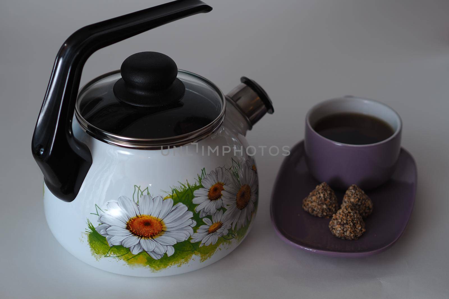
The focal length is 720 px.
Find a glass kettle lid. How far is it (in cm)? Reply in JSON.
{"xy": [149, 104], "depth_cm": 63.7}
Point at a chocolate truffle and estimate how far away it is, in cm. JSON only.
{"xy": [347, 223], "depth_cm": 70.2}
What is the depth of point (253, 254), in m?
0.727
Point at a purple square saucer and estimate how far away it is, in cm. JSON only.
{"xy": [317, 227], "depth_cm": 72.9}
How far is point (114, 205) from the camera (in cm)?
63.6
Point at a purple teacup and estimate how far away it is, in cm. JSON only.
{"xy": [350, 155], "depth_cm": 73.8}
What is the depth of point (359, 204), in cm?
72.8
